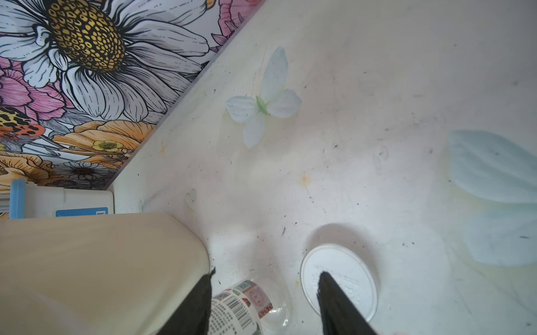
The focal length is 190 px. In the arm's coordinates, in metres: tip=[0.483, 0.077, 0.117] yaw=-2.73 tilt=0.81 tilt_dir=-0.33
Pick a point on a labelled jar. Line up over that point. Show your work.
Labelled jar: at (241, 304)
Where the gripper would land: (334, 235)
Gap right in the picture ≈ -0.062 m
Gap up in the picture ≈ -0.056 m
Picture right, in the arm's axes = (cos(yaw), sin(yaw)) = (cos(-2.73), sin(-2.73)) = (-0.916, -0.400)
Picture up, in the arm's axes = (-sin(yaw), cos(yaw)) = (0.400, -0.916)
Move = gap right × picture right + gap up × picture up = -0.062 × (-0.916, -0.400) + (-0.056) × (0.400, -0.916) = (0.034, 0.076) m
New position = tip + move = (0.483, 0.077) + (0.034, 0.076) = (0.517, 0.153) m
Length of the move = √(0.034² + 0.076²) = 0.083 m
Lined up before the move (within 0.02 m)? 0.083 ≥ 0.02, so no
